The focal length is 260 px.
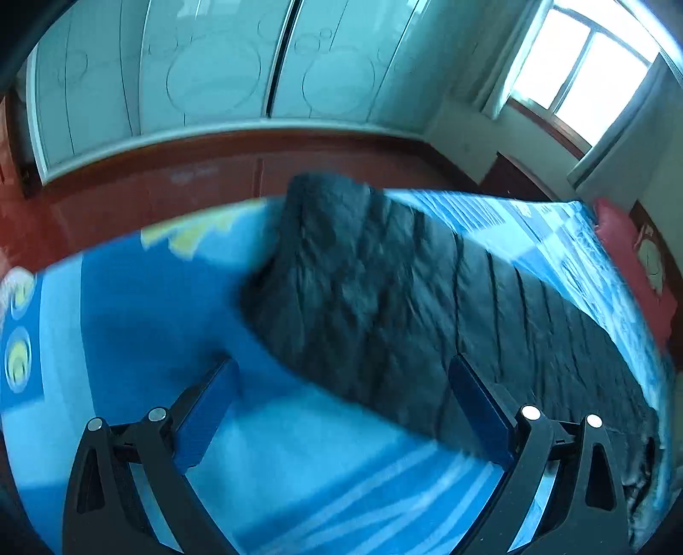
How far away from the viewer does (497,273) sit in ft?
0.573

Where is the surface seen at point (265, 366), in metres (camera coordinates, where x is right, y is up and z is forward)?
(-0.035, -0.035, 0.106)

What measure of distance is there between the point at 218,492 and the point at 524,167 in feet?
6.371

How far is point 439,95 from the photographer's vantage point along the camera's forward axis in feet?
5.300

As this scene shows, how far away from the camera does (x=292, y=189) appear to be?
0.146 metres

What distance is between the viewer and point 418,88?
149.9cm

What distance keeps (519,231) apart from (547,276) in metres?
0.073

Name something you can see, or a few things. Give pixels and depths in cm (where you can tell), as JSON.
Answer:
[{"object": "red-brown floor", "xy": [170, 192], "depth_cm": 95.0}, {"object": "jacket", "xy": [406, 299], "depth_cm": 13.6}, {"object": "pillow", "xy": [628, 255]}, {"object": "bright window", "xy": [580, 72]}]

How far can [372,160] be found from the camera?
160.9 cm

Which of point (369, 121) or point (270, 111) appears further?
point (369, 121)

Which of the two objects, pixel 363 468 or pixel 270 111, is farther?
pixel 270 111

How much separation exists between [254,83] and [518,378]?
1601mm

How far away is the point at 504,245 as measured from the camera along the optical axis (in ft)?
0.777

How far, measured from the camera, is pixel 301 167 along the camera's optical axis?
4.313 ft

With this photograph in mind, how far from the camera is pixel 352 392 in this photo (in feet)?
0.356

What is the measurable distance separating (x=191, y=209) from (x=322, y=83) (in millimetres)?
1072

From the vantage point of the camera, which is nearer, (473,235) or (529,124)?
(473,235)

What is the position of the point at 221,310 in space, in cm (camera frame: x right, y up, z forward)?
(-5.8, -1.2, 11.2)
